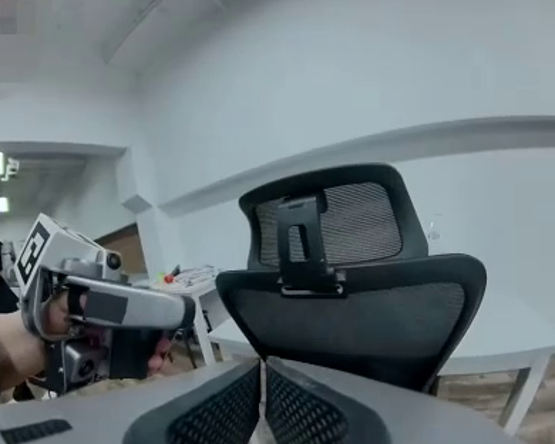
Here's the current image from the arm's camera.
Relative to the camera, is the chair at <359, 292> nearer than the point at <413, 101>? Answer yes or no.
Yes
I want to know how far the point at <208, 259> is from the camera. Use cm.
190.3 cm
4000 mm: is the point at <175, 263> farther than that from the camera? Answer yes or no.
No
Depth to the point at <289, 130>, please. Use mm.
1371 mm
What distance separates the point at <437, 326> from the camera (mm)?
271 mm
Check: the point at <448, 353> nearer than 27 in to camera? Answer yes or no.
Yes
